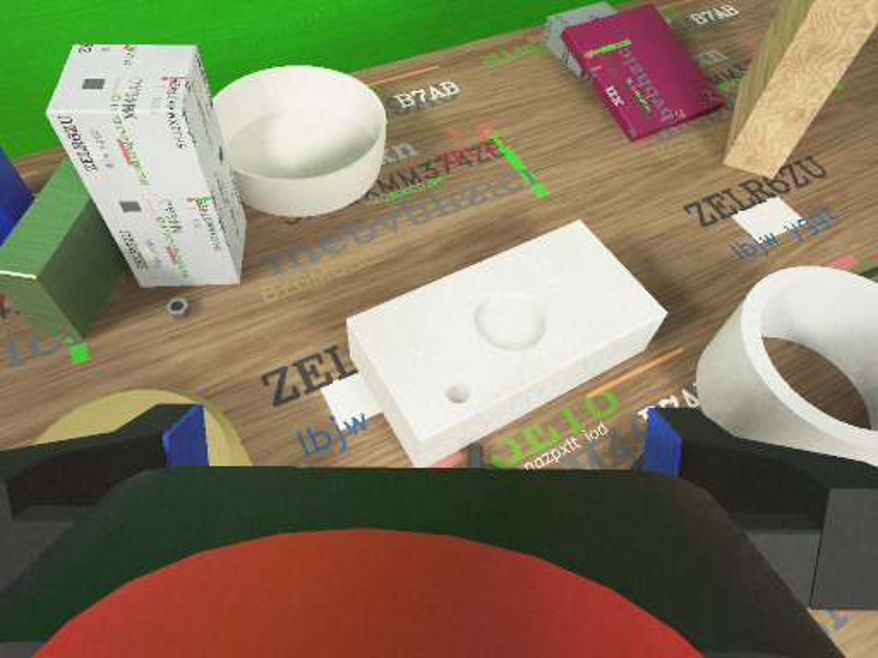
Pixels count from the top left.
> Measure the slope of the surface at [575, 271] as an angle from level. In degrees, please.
0
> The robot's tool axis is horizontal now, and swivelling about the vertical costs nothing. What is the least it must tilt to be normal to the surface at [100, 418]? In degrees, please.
90
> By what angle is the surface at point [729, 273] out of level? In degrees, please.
0
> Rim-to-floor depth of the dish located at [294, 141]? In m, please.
0.027
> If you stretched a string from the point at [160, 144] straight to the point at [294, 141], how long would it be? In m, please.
0.146
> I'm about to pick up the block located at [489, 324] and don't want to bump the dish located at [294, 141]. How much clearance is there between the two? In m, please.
0.089
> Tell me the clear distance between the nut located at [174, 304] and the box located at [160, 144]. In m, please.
0.011
